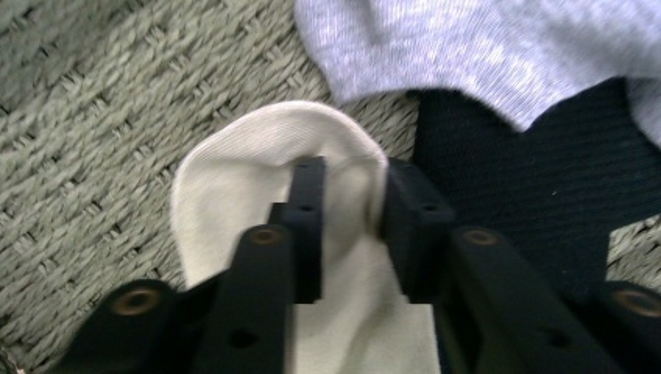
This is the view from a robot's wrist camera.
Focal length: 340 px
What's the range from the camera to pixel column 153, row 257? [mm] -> Estimated at 117 mm.
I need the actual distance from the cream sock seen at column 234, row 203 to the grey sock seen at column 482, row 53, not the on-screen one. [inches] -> Approximately 3 in.
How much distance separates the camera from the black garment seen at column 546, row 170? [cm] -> It's roughly 10 cm from the lens.
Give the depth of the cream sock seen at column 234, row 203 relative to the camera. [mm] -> Somewhere near 101 mm.
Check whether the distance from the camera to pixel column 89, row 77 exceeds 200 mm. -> no
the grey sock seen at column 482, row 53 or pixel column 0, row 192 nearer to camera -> The closer one is the grey sock seen at column 482, row 53.
